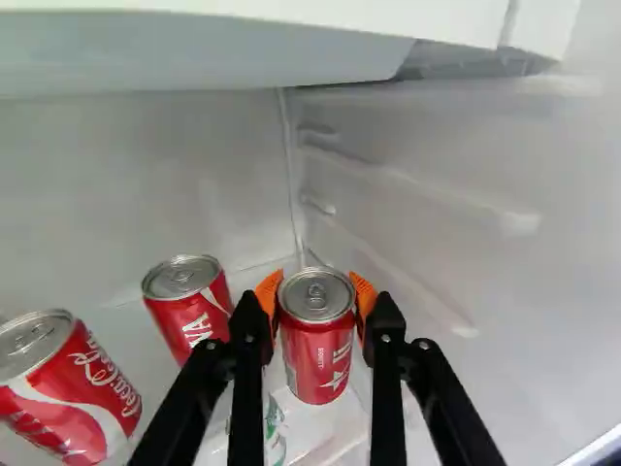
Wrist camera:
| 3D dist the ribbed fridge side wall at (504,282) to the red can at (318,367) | 128 mm |
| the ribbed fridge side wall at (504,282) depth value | 135 mm |
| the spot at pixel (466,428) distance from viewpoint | 84 mm |
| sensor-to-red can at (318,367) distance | 160 mm |
